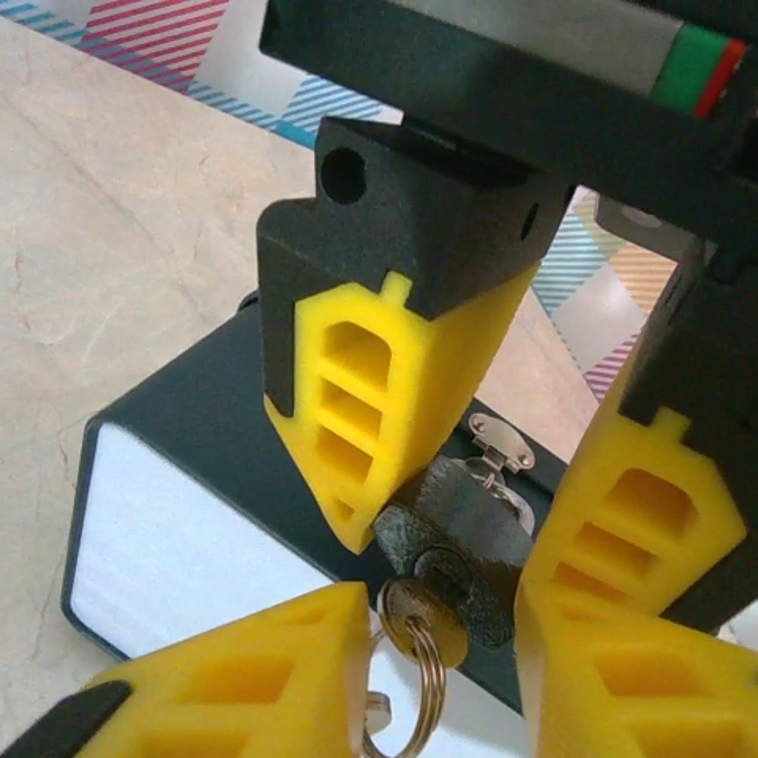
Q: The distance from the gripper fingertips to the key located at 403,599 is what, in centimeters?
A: 0.8
